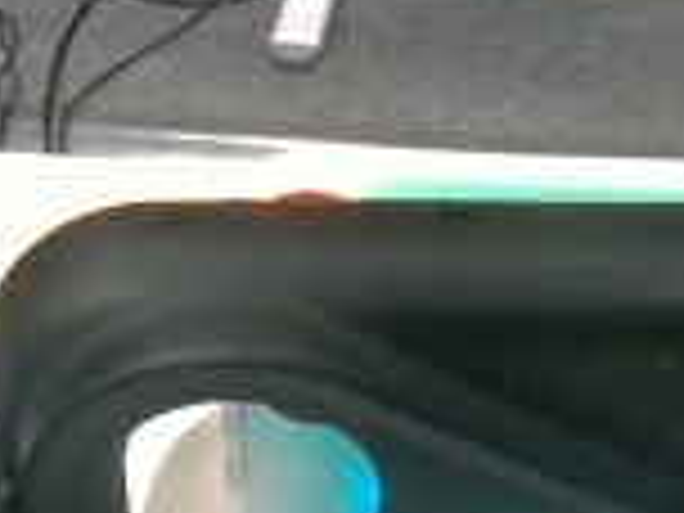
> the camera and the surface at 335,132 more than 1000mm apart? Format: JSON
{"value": true}
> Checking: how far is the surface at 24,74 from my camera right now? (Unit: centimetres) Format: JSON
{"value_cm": 142.4}
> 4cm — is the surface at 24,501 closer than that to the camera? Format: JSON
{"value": false}
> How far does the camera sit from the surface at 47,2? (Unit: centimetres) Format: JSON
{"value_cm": 152.9}
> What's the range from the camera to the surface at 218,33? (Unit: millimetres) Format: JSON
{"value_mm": 1463}
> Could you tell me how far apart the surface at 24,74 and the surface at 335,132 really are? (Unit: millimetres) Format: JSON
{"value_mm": 452}
